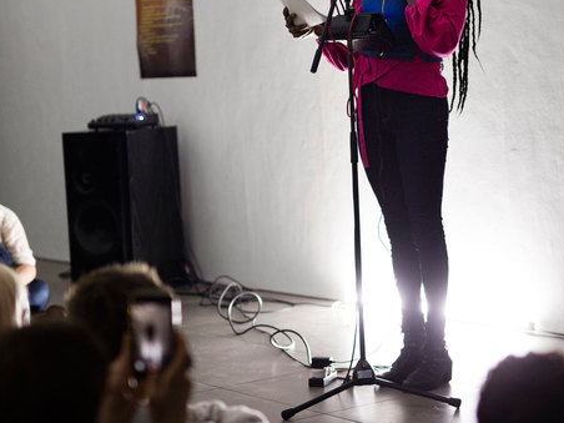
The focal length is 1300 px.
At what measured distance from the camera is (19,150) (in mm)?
8401

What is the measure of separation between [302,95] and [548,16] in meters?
1.59

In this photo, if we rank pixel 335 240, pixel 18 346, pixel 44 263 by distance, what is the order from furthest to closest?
pixel 44 263, pixel 335 240, pixel 18 346

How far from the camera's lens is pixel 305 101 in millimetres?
6136

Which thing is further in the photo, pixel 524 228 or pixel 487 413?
pixel 524 228

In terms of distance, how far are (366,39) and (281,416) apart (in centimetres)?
120

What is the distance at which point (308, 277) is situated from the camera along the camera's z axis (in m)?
6.27

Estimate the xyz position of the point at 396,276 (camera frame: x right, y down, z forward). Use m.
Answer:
(0.38, 0.22, 4.29)

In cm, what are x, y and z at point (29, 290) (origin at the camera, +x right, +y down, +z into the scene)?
(-103, 32, 537)

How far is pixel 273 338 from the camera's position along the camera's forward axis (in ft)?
17.1

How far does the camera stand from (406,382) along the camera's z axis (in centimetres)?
429

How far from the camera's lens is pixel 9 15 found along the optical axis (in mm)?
8356

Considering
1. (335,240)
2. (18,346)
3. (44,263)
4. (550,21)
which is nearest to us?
(18,346)

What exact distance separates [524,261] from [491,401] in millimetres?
3672

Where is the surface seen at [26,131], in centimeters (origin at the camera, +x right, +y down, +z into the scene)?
(-161, -50, 830)

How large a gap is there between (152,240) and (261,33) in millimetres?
1255

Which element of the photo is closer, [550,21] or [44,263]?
[550,21]

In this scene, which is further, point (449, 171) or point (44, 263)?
point (44, 263)

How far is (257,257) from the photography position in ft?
21.6

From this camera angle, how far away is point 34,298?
17.9 ft

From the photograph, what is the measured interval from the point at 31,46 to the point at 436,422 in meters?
5.05

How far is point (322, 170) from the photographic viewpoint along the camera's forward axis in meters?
6.10

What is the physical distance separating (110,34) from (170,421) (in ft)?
19.8
